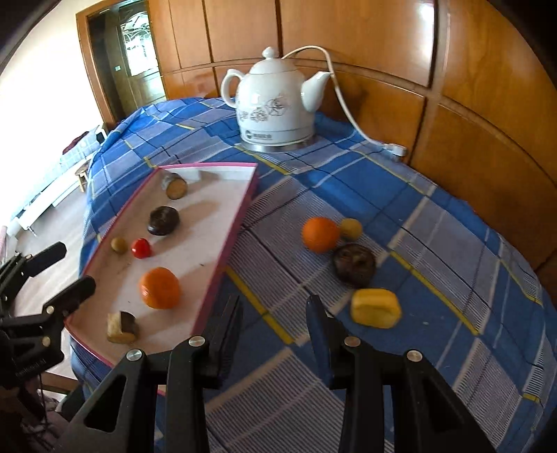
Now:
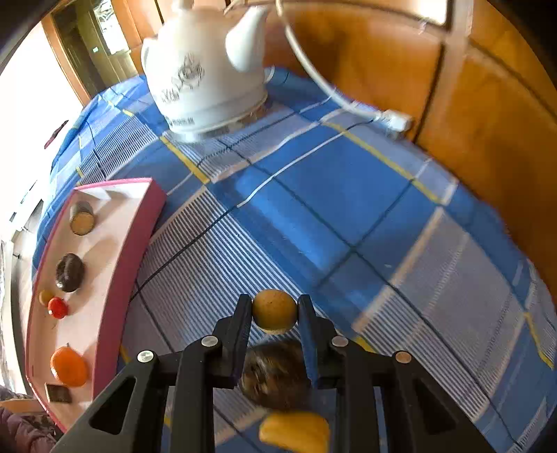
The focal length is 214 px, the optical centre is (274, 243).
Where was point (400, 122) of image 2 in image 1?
[399, 150]
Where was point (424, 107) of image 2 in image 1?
[414, 140]
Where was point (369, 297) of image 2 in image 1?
[393, 232]
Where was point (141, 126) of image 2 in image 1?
[211, 136]
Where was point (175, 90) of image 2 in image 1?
[266, 114]
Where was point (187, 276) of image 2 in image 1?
[288, 220]
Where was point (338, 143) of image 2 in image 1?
[364, 161]
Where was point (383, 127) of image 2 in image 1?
[389, 154]
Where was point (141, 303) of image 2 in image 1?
[253, 237]
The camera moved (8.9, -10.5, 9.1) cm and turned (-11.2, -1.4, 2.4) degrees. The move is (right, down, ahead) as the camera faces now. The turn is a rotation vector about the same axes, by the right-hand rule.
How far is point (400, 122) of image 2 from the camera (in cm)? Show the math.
Same point in image 1: (399, 150)
Lens distortion: too large to triangulate
Depth by eye ≈ 18.9 cm
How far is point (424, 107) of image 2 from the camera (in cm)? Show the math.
Same point in image 1: (414, 140)
Lens distortion: too large to triangulate
Depth by eye ≈ 16.8 cm
